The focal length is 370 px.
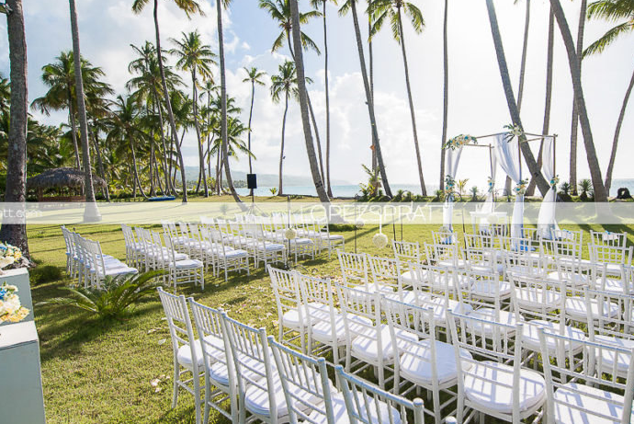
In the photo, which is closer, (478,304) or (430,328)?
(430,328)

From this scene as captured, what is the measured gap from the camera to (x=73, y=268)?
349 inches

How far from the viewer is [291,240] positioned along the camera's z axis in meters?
9.09

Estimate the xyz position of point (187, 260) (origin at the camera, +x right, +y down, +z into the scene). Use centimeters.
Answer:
(-241, 96, 765)

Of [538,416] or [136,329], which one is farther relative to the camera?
[136,329]

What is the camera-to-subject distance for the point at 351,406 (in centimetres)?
159

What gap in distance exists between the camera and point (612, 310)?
3.30 meters

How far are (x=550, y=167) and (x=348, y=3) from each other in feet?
54.5

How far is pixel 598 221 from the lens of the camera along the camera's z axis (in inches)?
457

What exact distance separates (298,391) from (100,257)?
5658 mm

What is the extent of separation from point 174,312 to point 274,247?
538 cm

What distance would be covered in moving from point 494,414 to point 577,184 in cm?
1869

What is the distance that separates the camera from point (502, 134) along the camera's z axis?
10.2 meters

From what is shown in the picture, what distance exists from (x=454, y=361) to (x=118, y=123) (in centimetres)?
4138

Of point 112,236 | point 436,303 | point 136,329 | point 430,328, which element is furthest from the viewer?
point 112,236

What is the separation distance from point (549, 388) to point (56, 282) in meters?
9.42

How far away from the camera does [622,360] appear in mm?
2220

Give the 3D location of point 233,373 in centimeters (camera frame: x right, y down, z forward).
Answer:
(-55, 114, 269)

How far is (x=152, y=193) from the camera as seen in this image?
39.4 m

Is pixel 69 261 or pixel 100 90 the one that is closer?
pixel 69 261

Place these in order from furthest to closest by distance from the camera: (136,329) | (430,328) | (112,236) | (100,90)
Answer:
(100,90)
(112,236)
(136,329)
(430,328)

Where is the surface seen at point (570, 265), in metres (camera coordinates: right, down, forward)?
(3.64, 0.77, 4.72)

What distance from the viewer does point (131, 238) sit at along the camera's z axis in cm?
901
